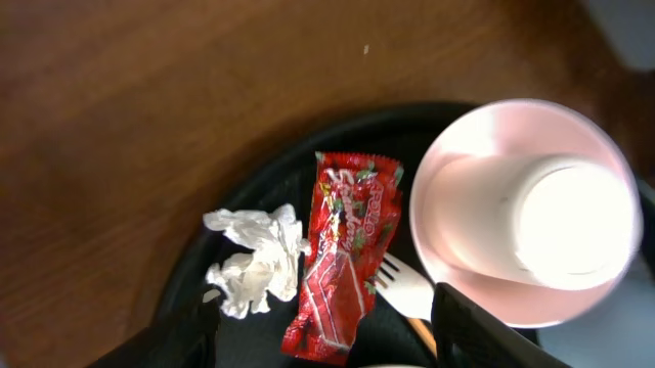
(1) Teleop check — nudging the hand 9cm forward, would it still be short of the small white cup at (552, 221)? (yes/no)
Solution: No.
(2) Along the gripper's forward direction, how far do the fingertips have left to the red wrapper at (343, 255)? Roughly is fine.
Solution: 10cm.
(3) Does reaching the small white cup at (552, 221) mean moving the hand left or right?
Solution: Right.
(4) Could you tell me how far to the left or right the crumpled white paper at (254, 260) is from the fingers? Roughly is fine.
Solution: Left by 5cm.
(5) Should the hand be moved left or right to match up with the red wrapper at (343, 255)?
Solution: Right.
(6) Looking at this photo, what's the depth of the crumpled white paper at (254, 260)? Roughly is fine.
Solution: 21cm.
